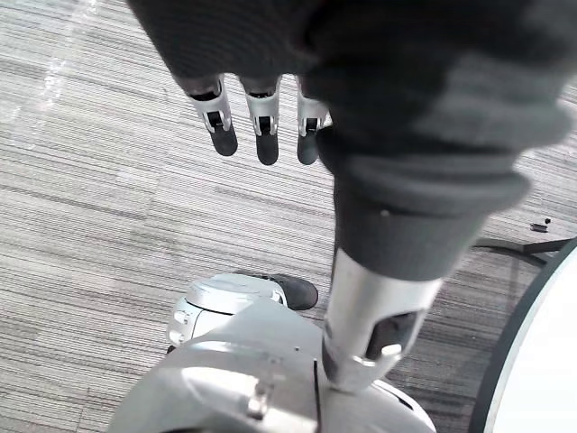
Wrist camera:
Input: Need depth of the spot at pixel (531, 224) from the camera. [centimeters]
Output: 71.8 cm
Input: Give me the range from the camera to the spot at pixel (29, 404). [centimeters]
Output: 53.4 cm
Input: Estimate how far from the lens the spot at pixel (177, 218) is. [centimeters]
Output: 61.2 cm
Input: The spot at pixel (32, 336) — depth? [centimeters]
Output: 55.2 cm
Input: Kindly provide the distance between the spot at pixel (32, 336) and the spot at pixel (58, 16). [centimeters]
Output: 73.3 cm
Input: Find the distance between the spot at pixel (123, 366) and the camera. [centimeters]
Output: 56.7 cm
